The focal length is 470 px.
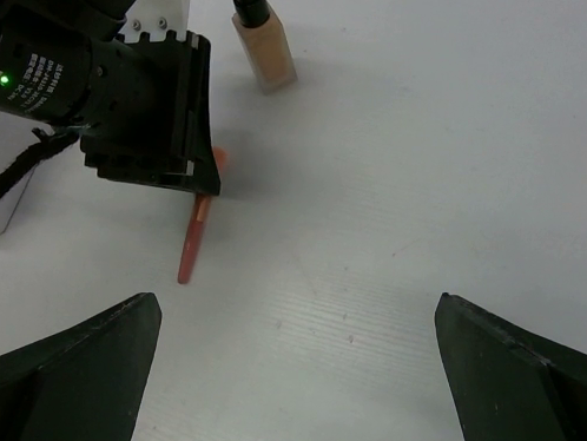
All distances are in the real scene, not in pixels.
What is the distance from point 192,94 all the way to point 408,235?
0.579ft

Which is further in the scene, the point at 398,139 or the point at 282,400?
the point at 398,139

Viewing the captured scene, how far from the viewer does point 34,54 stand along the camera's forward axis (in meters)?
0.192

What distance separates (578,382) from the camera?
7.3 centimetres

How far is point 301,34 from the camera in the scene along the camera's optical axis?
0.422 m

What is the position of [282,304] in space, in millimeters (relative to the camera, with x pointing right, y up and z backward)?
(-8, -61, -336)

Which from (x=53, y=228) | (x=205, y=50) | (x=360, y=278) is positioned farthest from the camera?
(x=53, y=228)

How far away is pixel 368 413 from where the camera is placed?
29.7cm

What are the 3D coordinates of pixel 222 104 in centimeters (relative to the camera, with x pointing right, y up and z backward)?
(-6.2, 10.2, -41.1)

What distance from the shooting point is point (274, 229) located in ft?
1.175

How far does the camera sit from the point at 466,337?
119 mm

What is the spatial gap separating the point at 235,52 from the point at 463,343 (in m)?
0.374

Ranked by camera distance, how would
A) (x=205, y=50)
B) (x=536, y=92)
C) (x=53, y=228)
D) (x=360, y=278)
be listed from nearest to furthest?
(x=205, y=50) < (x=360, y=278) < (x=536, y=92) < (x=53, y=228)

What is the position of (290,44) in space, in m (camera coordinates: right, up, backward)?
(-0.002, 0.157, -0.421)

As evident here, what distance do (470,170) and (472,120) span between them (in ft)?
0.139

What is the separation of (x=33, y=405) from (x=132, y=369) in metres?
0.047

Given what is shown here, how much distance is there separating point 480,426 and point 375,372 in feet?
0.671

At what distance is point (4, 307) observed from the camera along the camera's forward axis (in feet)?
1.247

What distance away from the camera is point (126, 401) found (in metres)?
0.121

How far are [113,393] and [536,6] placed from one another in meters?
0.426

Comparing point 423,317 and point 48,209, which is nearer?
point 423,317

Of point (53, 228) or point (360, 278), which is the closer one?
point (360, 278)

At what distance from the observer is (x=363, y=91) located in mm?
388
